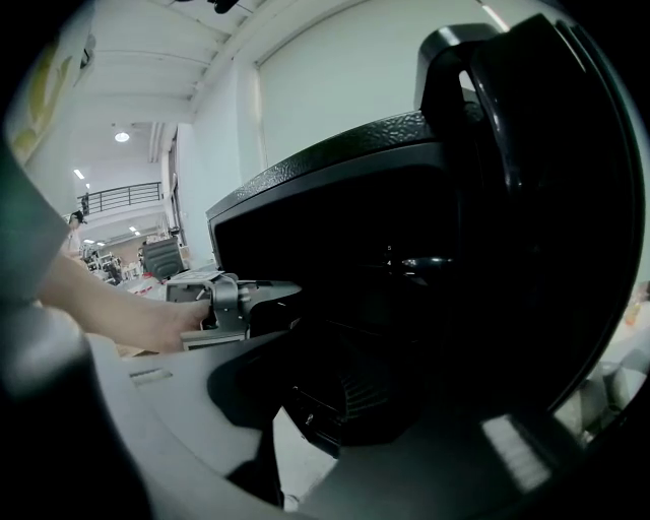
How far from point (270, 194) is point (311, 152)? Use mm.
Roughly 52 mm
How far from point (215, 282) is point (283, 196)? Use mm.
Roughly 125 mm
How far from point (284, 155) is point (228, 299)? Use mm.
Roughly 1009 mm
